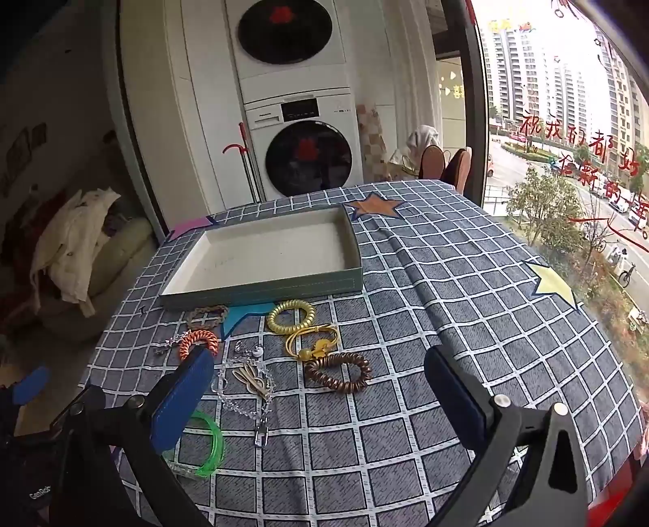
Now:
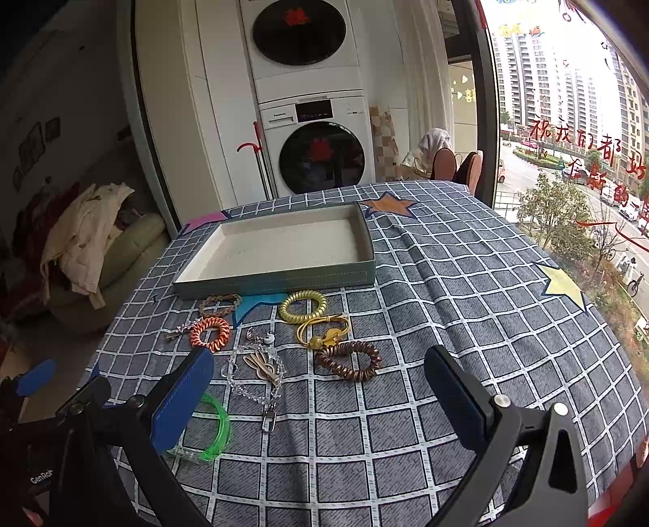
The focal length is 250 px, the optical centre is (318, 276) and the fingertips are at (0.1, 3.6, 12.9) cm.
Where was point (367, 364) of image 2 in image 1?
[357, 376]
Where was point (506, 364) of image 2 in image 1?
[498, 367]
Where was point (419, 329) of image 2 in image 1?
[409, 340]
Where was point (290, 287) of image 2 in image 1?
[277, 297]
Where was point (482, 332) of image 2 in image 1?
[474, 336]
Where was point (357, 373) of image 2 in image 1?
[347, 384]
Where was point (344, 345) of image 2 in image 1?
[333, 356]
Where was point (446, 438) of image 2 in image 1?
[439, 446]
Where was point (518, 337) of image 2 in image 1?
[509, 340]
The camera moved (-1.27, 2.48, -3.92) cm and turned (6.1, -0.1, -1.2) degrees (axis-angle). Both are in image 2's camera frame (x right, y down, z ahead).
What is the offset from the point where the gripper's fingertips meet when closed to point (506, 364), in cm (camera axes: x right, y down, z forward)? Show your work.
In image 1: (498, 367)
Lens distortion: too large to triangulate
Depth ≈ 17.9 cm
Right of the camera ≈ 18.2 cm
Down from the camera ≈ 8.4 cm
From the fingertips = (right, down, depth) − fingertips = (18.2, 8.4, 17.9) − (0.1, 3.6, 12.9) = (18.1, 4.8, 5.0) cm
If I closed now, would that point be between the fingertips? no
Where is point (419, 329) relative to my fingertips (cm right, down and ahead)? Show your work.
In image 1: (409, 340)
Lens distortion: small
Without the rotation = (409, 340) rotated by (-6.1, 0.1, 1.2) degrees = (411, 371)
Shift in y = 371 − 329 = 42 px
Pixels from centre = 371 − 276 = 95 px
Depth = (focal length × move down − pixels from centre × move ahead) ÷ shift = (250 × 2.48 − 95 × (-3.92)) ÷ 42 = (620 − (-372.4)) ÷ 42 = 992.4 ÷ 42 = 23.6 cm
Right of the camera ≈ 10.4 cm
Down from the camera ≈ 5.4 cm
From the fingertips = (right, down, depth) − fingertips = (10.4, 5.4, 23.6) − (0.1, 3.6, 12.9) = (10.3, 1.8, 10.7) cm
If I closed now, would that point be between the fingertips? no
